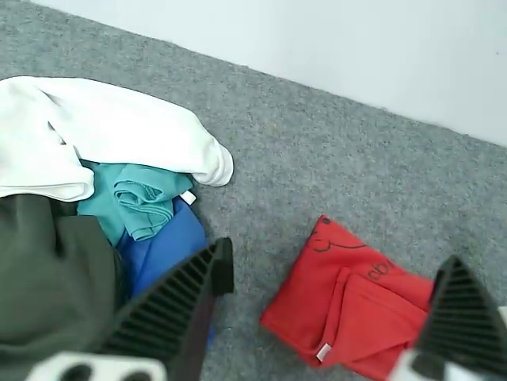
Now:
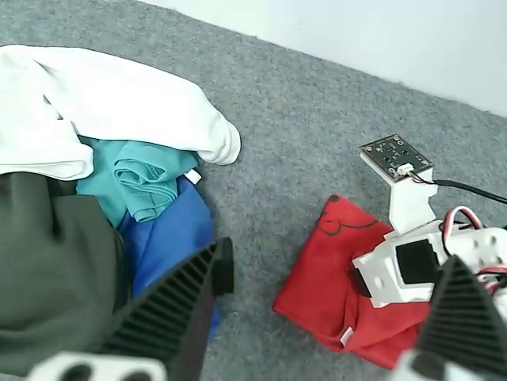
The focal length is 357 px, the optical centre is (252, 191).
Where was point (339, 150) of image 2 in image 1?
[327, 172]
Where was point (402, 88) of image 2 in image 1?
[386, 113]
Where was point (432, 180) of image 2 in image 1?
moved
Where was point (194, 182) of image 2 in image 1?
[189, 203]
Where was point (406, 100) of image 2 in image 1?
[390, 124]
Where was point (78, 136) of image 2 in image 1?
[80, 159]
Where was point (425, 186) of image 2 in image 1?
moved
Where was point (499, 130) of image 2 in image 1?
[478, 152]
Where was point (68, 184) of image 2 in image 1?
[69, 205]
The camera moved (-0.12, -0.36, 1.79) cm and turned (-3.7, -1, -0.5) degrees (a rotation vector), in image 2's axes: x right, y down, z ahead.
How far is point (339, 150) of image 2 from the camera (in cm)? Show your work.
Same point in image 1: (327, 172)
Lens distortion: small
With the camera's turn undone = (327, 172) rotated by (3.7, 1, 0.5) degrees = (334, 149)
Parallax in x = 334 - 339 = -5 px, too small to triangulate
Depth ~ 42.7 cm
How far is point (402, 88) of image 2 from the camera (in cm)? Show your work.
Same point in image 1: (386, 113)
Lens distortion: small
With the camera's turn undone = (386, 113) rotated by (3.7, 1, 0.5) degrees = (396, 89)
Parallax in x = 396 - 402 = -6 px, too small to triangulate
Depth ~ 50.0 cm
